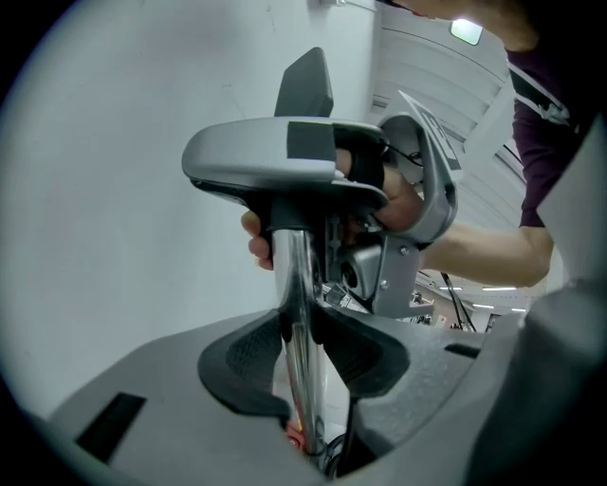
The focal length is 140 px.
The range from the camera to the point at column 286, row 162 is 0.072 m.
The range from the camera to the point at column 303, row 170 is 0.072 m.
The range from the camera to the point at column 275, row 156 is 0.072 m.
The range from the camera to the point at column 386, row 278 is 0.101 m.
